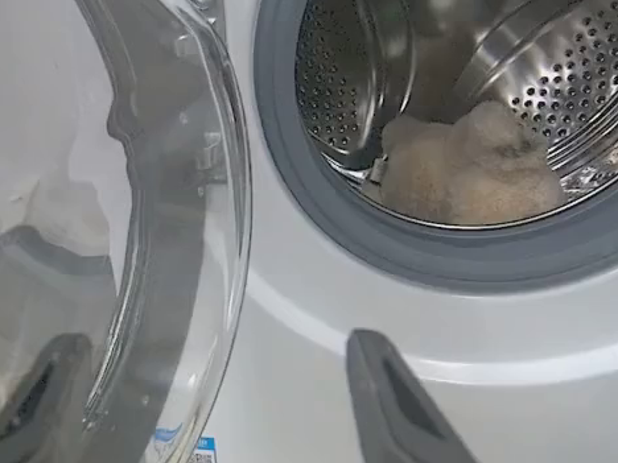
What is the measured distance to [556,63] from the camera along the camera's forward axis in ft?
2.553

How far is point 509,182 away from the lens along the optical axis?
2.088 ft

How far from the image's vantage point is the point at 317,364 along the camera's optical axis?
55.1 centimetres

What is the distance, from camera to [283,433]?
1.938 ft

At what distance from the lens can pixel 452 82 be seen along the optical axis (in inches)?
32.39

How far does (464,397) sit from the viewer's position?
54.9cm

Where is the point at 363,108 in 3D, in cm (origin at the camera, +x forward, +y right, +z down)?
(85.3, 6.5, -15.2)

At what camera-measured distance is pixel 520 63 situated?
0.794 meters

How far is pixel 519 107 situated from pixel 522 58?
5.4 centimetres

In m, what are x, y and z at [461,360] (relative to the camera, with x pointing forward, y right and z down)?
(0.550, 0.126, 0.110)

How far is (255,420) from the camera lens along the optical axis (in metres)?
0.587

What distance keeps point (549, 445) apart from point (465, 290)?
162 mm

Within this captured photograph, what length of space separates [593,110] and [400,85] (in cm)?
21.9

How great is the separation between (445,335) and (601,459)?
178mm

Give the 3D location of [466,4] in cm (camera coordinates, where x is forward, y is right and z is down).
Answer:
(79.2, 17.5, -25.5)

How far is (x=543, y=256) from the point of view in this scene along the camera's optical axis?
512 mm
